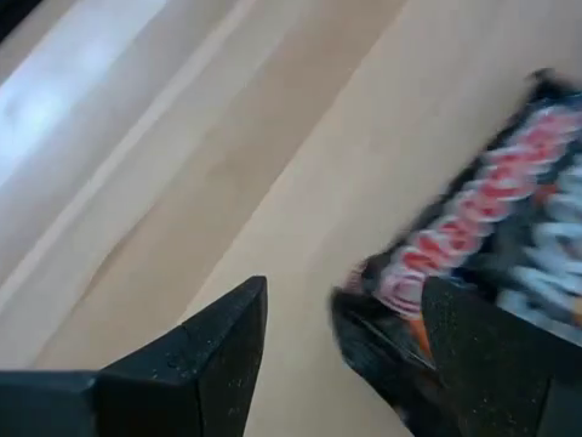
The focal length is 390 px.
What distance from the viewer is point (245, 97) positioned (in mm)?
211

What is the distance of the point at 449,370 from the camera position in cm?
8.7

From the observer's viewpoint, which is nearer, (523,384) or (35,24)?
(523,384)

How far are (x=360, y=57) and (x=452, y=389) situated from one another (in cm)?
16.9

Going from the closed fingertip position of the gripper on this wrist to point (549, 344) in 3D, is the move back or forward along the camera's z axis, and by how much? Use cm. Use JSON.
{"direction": "back", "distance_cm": 4.4}

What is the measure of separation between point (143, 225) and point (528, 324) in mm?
171

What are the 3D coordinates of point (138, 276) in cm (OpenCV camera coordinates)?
(-7.1, 2.7, 18.6)

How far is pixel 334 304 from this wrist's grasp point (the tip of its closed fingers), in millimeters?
52

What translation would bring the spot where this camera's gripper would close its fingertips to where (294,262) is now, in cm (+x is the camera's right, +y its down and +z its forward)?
(-1.3, -0.1, 6.1)

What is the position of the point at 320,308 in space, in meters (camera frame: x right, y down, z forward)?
(0.012, 0.037, 0.160)

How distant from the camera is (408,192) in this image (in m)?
0.169

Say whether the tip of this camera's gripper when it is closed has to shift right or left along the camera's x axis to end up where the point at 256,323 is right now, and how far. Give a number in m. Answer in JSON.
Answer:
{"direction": "left", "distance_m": 0.022}

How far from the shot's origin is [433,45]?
19.5 cm

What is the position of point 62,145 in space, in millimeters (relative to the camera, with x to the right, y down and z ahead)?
(-132, -42, 230)

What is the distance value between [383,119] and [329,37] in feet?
0.206

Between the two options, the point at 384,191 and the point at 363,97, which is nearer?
the point at 384,191

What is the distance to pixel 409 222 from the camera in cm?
16.4

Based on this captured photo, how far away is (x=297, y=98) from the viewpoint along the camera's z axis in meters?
0.202

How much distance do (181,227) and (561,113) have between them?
0.175 m

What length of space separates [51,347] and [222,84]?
156mm

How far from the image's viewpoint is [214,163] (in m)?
0.200

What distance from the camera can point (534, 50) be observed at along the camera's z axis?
0.180 m

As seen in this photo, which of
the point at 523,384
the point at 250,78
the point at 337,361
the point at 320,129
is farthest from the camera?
the point at 250,78

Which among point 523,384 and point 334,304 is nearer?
point 523,384

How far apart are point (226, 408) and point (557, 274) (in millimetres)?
125

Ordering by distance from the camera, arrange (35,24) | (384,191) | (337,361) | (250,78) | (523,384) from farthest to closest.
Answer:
(35,24)
(250,78)
(384,191)
(337,361)
(523,384)

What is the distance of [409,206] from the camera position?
6.57 inches
